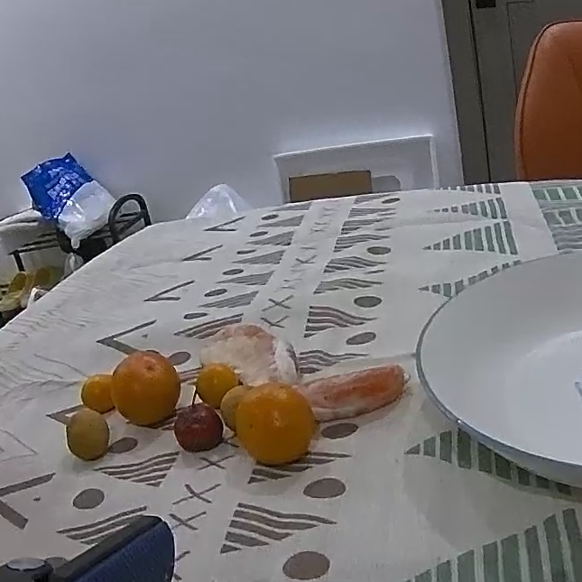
Carrying the yellow-green fruit located at <87, 433> to the dark red fruit located at <198, 424> means a horizontal move to the right in the frame.
from the camera's view, the orange located at <273, 416> is, relative to the yellow-green fruit located at <87, 433>, on the right.
